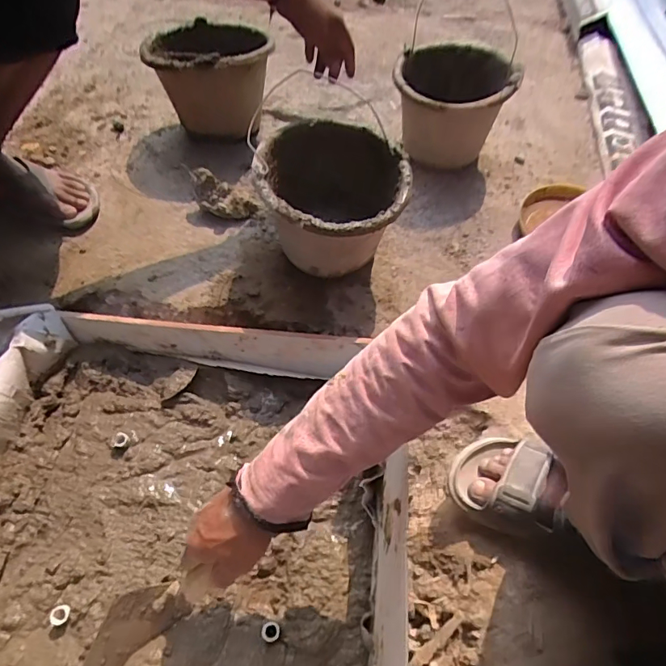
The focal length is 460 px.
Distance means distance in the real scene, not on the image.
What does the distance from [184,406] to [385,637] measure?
386mm

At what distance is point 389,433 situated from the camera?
1.262 feet

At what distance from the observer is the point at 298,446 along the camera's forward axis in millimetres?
389

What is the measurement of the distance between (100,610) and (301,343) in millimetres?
397

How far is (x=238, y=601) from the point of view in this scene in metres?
0.546

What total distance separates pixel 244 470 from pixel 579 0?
5.157 ft

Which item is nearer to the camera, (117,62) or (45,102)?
(45,102)

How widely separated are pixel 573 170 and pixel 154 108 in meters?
0.897

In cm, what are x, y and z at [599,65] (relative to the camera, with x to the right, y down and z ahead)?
(67.3, -67.5, 115.5)

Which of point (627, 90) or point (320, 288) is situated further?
point (627, 90)

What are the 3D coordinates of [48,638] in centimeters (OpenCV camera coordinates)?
(-31.7, 34.1, 51.1)

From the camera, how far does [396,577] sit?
1.460ft

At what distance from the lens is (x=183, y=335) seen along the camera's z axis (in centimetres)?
67.0

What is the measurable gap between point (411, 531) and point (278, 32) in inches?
49.34

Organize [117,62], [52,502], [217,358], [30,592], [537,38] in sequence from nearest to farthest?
[30,592] → [52,502] → [217,358] → [117,62] → [537,38]

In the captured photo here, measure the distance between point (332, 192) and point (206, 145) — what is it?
0.317 m

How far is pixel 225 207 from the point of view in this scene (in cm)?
78.4

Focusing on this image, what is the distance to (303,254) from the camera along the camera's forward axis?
66.2 centimetres

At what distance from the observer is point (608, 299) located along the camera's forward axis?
22.9cm

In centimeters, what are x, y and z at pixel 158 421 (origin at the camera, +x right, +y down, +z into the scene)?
(-24.5, 12.4, 64.2)

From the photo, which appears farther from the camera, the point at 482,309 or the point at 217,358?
the point at 217,358

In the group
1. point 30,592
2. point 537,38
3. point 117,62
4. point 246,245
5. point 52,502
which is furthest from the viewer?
point 537,38

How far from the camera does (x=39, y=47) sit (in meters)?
0.638
